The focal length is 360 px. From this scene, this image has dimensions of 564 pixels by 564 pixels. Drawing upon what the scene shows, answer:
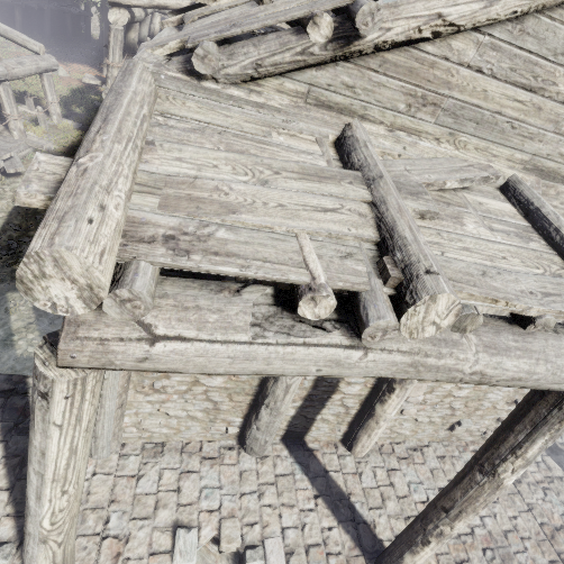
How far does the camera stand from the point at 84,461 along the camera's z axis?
298cm

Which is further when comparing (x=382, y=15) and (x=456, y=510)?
(x=456, y=510)

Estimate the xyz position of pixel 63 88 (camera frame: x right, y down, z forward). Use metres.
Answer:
(-11.16, -9.95, 17.66)

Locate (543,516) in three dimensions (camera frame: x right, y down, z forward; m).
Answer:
(5.30, 4.70, 7.68)

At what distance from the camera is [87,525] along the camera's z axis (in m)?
5.41

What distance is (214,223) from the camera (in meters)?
2.37

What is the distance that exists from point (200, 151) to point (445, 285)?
208 cm

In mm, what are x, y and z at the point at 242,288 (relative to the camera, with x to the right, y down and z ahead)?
(-265, 31, 2406)

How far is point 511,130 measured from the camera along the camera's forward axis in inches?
160

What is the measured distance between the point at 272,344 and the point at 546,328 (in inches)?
92.8

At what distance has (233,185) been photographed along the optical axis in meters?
2.60

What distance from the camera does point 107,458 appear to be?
6136 millimetres

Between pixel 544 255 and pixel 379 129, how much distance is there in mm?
2105

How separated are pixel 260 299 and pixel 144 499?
16.9 feet

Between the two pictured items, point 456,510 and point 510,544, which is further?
point 510,544

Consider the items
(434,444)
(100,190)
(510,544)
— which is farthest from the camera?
(434,444)

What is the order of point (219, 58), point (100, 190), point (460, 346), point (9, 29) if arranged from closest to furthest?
point (100, 190) < point (460, 346) < point (219, 58) < point (9, 29)

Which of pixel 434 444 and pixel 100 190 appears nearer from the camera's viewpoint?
pixel 100 190

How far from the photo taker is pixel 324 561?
5935mm

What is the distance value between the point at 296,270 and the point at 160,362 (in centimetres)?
99

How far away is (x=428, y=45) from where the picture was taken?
3304 millimetres

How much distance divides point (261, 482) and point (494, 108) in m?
6.63

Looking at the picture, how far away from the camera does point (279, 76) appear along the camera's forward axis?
3.38 m
